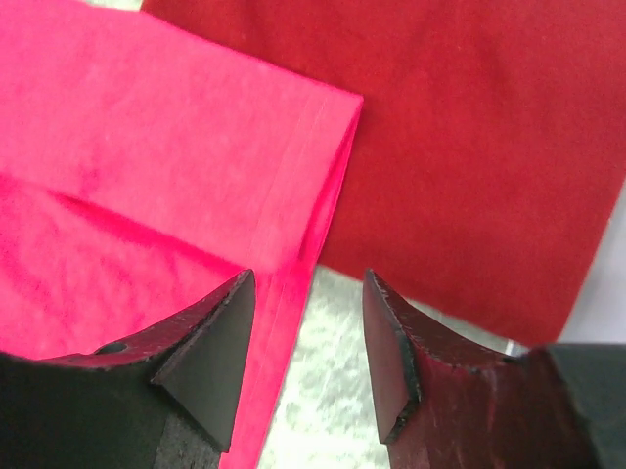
Can you tell how far the spot at pixel (380, 200) is from the camera?
A) 30.9 centimetres B) 19.6 centimetres
B) 19.6 centimetres
For this image, determine the depth of the spot at pixel (110, 282).
A) 13.9 centimetres B) 20.9 centimetres
B) 20.9 centimetres
i need the depth for the spot at pixel (19, 21)
A) 6.2 centimetres B) 18.1 centimetres C) 8.9 centimetres D) 12.7 centimetres
B) 18.1 centimetres
If I'm looking through this camera, how far away is the spot at pixel (270, 150)?
A) 34.8 centimetres B) 17.4 centimetres C) 24.7 centimetres D) 12.3 centimetres
B) 17.4 centimetres
What's the camera depth reading for the spot at pixel (603, 167)?
A) 43.6 centimetres B) 20.4 centimetres
B) 20.4 centimetres
